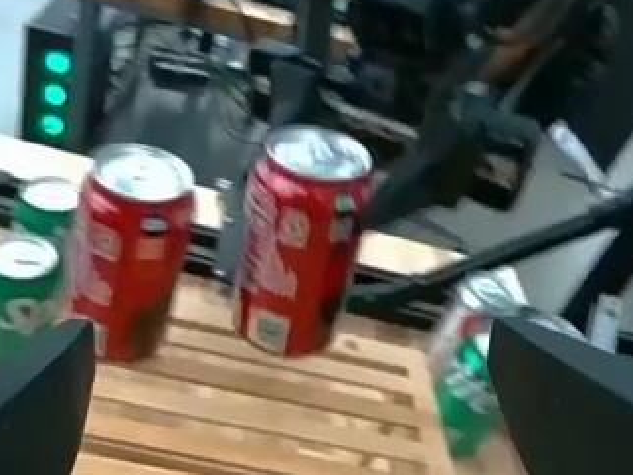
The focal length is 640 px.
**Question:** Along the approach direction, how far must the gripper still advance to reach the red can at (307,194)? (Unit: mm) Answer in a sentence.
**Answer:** The forward offset of the red can at (307,194) from the gripper's fingertips along the gripper's axis is 208 mm.

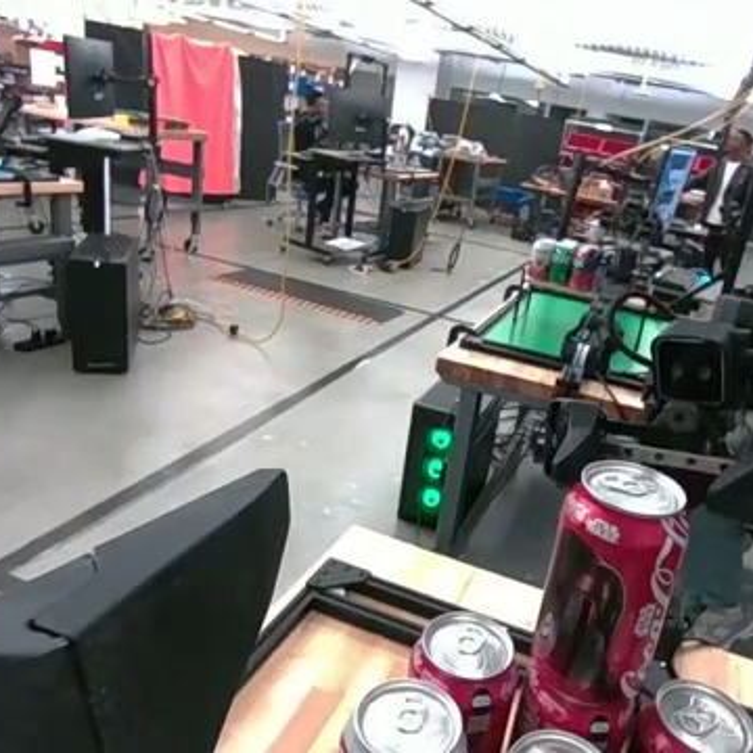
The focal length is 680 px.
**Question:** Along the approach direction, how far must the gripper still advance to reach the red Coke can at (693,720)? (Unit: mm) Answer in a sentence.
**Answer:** The forward offset of the red Coke can at (693,720) from the gripper's fingertips along the gripper's axis is 185 mm.

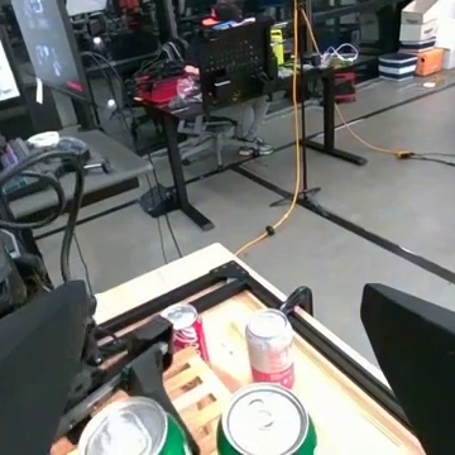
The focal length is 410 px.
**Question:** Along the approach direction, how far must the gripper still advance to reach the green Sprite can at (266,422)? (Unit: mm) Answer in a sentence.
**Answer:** The forward offset of the green Sprite can at (266,422) from the gripper's fingertips along the gripper's axis is 101 mm.

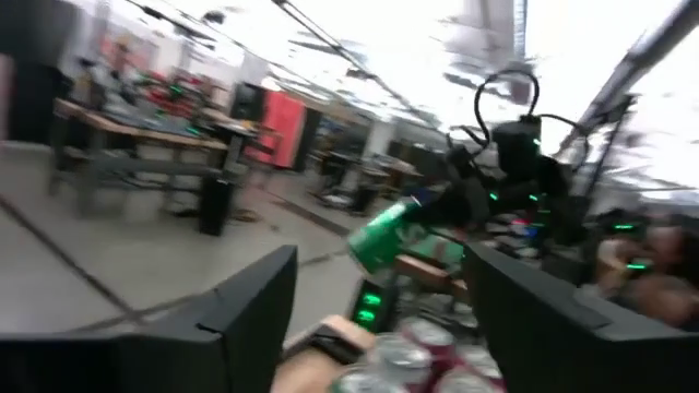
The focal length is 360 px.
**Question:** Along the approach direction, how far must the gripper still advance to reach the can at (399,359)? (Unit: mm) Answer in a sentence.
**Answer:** The forward offset of the can at (399,359) from the gripper's fingertips along the gripper's axis is 161 mm.

